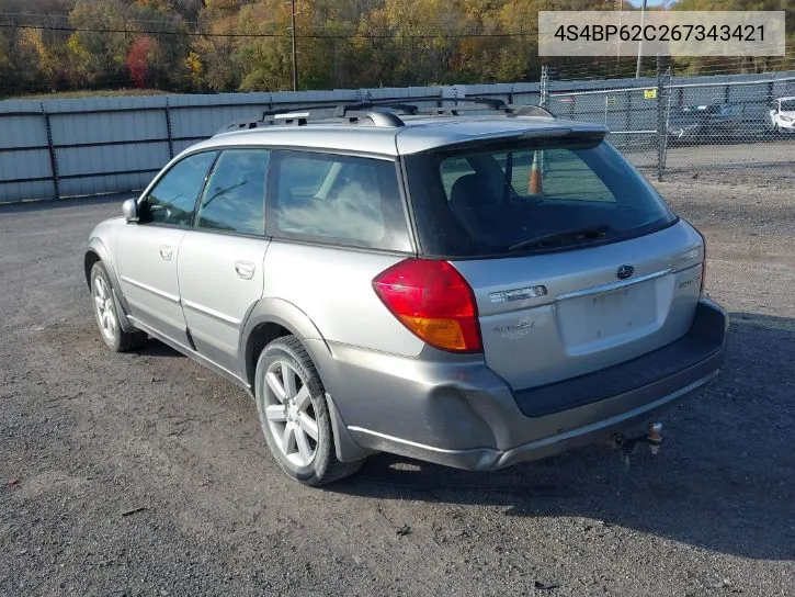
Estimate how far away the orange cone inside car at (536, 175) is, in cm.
394.9
